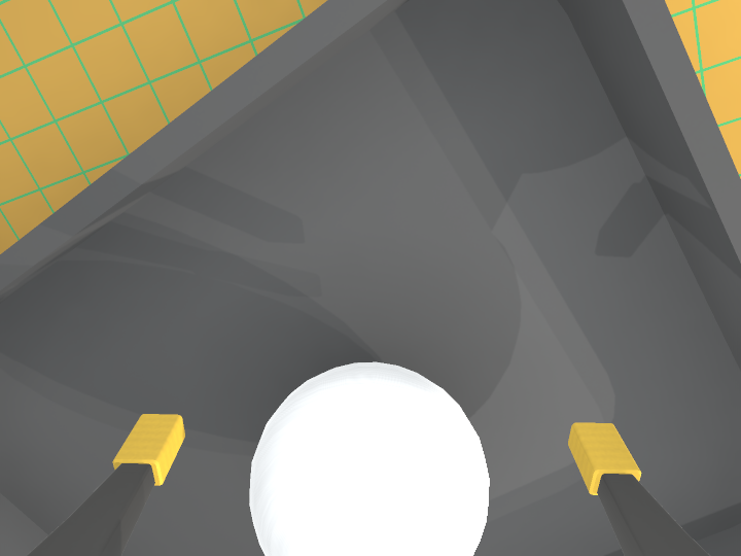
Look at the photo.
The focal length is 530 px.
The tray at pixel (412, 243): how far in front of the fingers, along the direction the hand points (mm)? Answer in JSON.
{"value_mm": 45}

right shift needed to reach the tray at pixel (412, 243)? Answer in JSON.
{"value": true}

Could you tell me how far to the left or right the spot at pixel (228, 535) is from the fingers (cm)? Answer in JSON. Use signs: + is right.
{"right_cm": -5.8}

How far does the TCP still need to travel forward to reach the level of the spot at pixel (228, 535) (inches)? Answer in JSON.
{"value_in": 1.6}

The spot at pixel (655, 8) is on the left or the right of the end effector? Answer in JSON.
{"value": "right"}

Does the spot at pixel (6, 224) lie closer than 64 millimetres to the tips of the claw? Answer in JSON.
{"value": false}

